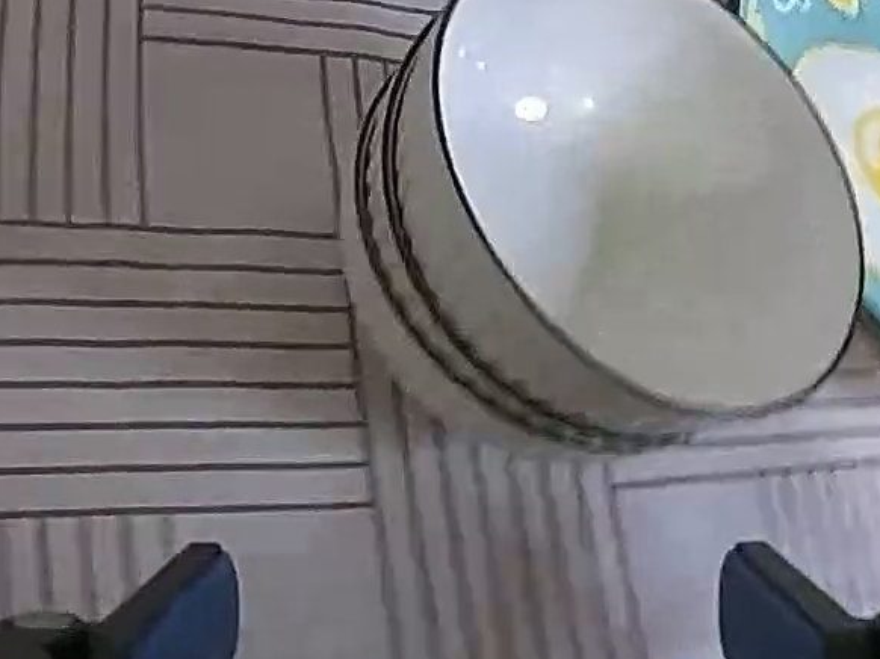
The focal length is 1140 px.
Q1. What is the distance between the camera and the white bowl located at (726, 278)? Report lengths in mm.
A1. Close to 269 mm.

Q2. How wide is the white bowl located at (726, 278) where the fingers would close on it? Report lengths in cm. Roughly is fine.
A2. I'd say 11 cm.

